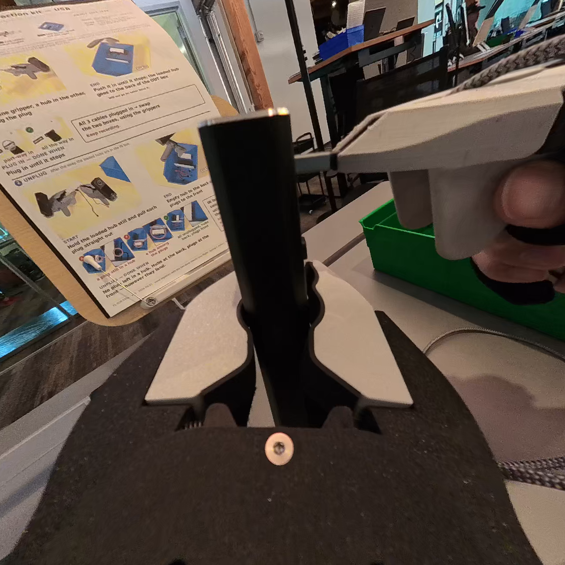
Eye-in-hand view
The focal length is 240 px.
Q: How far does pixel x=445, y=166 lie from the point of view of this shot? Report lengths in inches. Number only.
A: 2.9
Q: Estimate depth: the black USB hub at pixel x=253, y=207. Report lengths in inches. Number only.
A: 2.6
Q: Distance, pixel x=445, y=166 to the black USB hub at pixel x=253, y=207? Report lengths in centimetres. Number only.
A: 6.1
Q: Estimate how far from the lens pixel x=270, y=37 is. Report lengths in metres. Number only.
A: 4.186
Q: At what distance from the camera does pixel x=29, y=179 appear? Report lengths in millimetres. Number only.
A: 276
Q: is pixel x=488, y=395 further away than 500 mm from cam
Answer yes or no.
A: no
